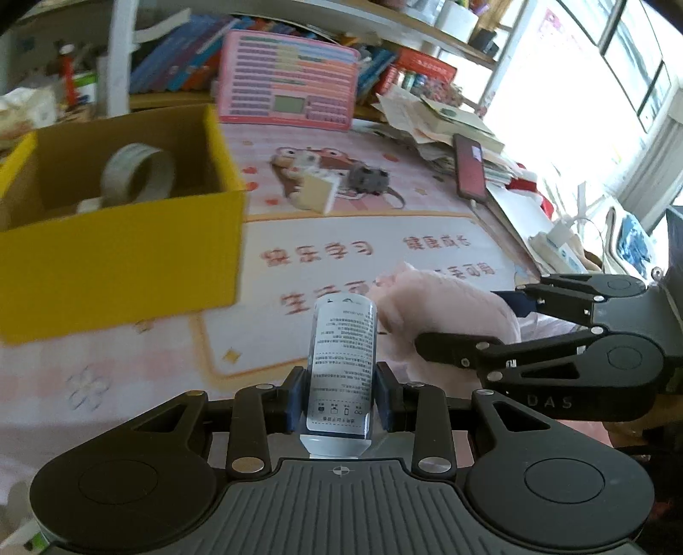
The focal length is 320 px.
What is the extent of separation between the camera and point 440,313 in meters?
0.18

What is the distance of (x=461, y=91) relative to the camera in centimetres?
77.3

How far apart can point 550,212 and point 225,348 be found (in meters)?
1.50

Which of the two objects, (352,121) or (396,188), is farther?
(352,121)

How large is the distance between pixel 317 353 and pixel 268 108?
0.62m

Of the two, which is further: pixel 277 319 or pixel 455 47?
pixel 455 47

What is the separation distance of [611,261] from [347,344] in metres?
2.69

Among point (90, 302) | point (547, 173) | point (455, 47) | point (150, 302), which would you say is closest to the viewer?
point (90, 302)

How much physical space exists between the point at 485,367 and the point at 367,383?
0.193 feet

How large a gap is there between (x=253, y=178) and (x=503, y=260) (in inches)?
16.57

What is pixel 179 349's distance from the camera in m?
0.23

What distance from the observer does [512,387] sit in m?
0.11

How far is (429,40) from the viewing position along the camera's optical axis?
2.184 feet

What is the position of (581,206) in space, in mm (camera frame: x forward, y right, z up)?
(940, 915, 339)

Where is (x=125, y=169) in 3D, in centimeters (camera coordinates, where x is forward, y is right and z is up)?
(24.8, -21.8, 12.6)

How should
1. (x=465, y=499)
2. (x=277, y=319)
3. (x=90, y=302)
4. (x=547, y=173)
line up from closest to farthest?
(x=465, y=499) < (x=90, y=302) < (x=277, y=319) < (x=547, y=173)

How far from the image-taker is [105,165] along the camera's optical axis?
279 mm

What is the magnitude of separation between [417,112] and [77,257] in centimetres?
75.0

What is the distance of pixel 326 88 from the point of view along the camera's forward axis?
0.61 metres

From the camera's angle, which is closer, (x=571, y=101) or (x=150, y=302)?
(x=150, y=302)

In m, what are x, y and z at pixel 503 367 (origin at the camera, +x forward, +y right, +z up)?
(0.135, 0.076, -0.034)

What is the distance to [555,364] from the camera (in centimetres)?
11.1

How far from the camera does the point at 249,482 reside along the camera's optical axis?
0.179ft
